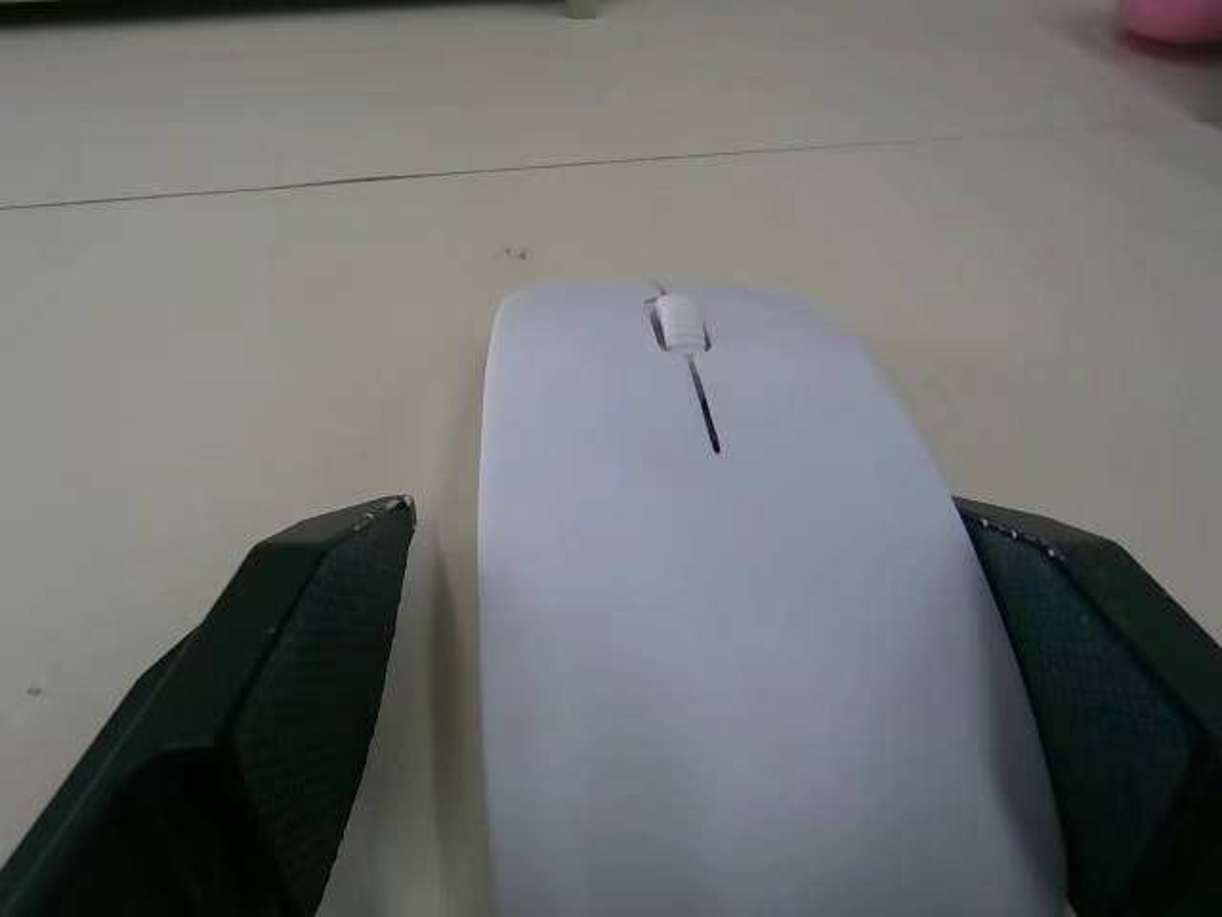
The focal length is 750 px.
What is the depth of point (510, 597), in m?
0.084
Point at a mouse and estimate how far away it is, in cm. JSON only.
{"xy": [753, 698], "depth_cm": 7.6}
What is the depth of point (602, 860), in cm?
6.8
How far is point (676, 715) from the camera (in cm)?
7.5
